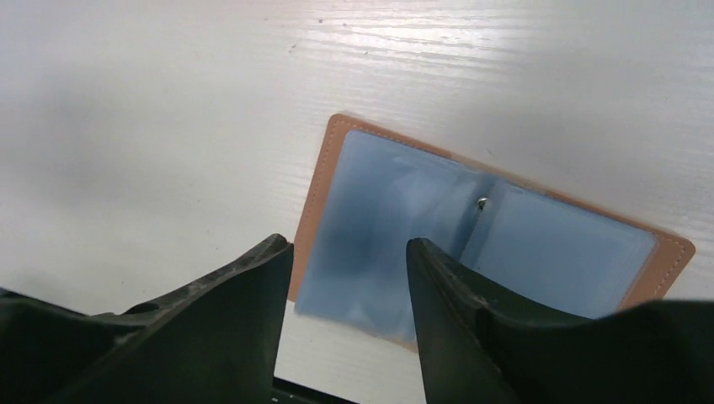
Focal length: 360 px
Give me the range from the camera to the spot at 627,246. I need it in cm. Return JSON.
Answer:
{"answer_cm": 15.2}
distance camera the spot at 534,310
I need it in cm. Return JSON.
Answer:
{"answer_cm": 7.2}
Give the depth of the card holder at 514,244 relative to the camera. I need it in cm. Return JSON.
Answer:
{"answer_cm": 16.2}
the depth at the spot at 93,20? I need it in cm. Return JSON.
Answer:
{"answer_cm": 20.2}
